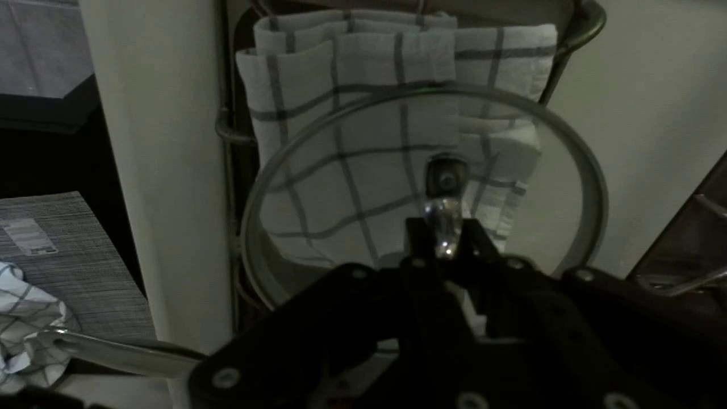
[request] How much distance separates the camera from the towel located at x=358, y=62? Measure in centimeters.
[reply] 21.2
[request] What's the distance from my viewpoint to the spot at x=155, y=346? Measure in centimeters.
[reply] 27.8
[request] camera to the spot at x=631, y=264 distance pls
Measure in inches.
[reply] 15.9
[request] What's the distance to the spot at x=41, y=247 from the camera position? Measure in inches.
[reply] 22.4
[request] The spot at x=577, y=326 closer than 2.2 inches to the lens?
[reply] no
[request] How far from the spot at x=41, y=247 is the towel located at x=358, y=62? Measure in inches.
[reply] 22.9
